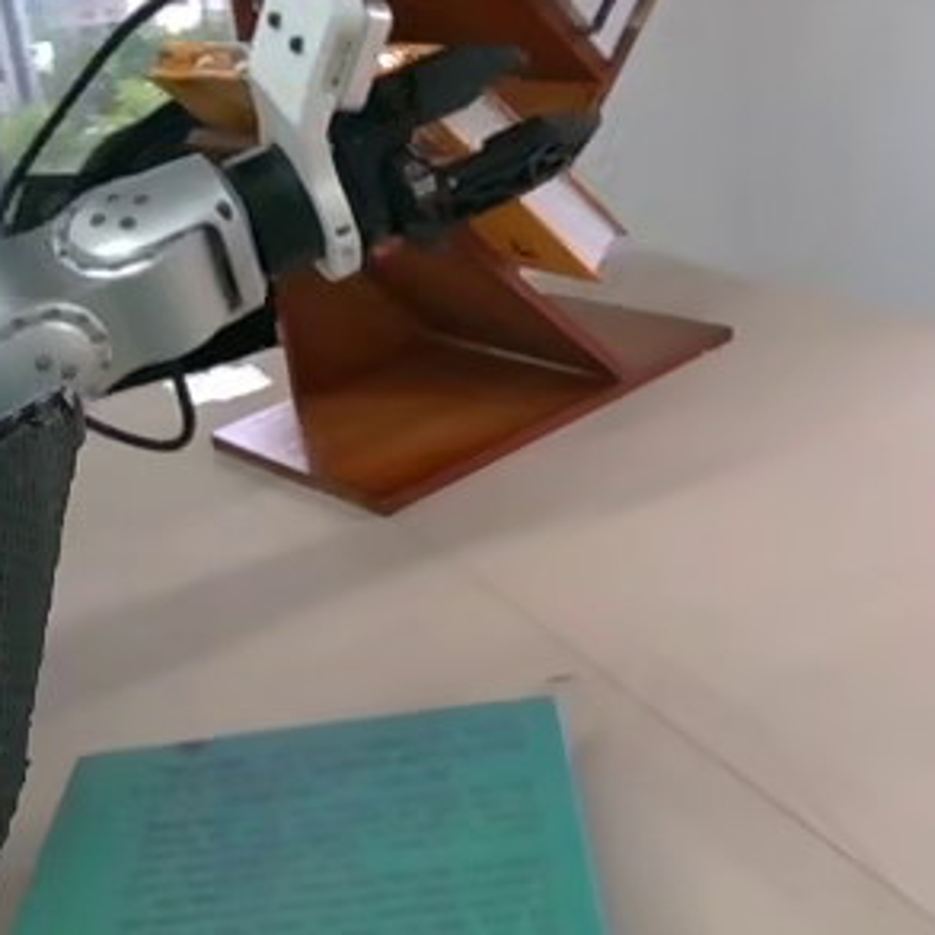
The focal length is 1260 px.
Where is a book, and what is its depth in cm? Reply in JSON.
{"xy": [365, 888], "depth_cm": 33.3}
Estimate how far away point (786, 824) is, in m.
0.37
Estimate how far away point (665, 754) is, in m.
0.41
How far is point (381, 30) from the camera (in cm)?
41.7
